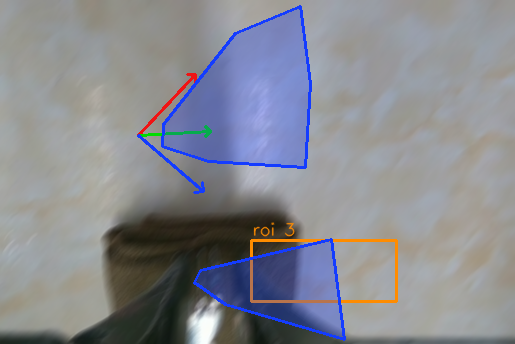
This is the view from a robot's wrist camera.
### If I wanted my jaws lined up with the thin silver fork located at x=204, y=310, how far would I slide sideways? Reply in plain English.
Estimate: 0.4 centimeters left.

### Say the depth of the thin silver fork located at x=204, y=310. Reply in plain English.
The thin silver fork located at x=204, y=310 sits about 15.7 centimeters away.

